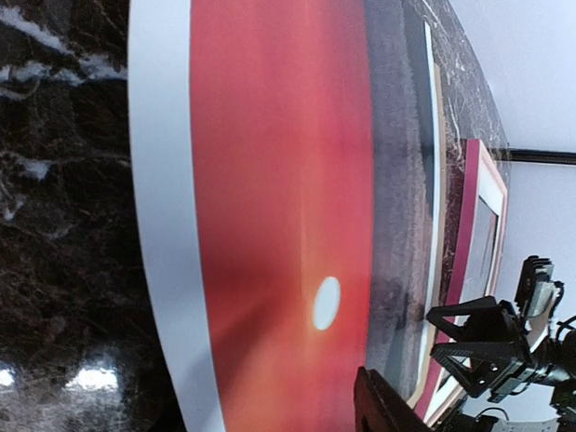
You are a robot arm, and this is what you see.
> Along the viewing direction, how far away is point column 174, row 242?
10 centimetres
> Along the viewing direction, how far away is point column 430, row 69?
27 centimetres
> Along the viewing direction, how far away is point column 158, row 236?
10 centimetres
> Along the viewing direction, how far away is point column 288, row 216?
14 centimetres
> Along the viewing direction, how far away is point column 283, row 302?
15 centimetres
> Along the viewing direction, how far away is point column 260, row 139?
13 centimetres
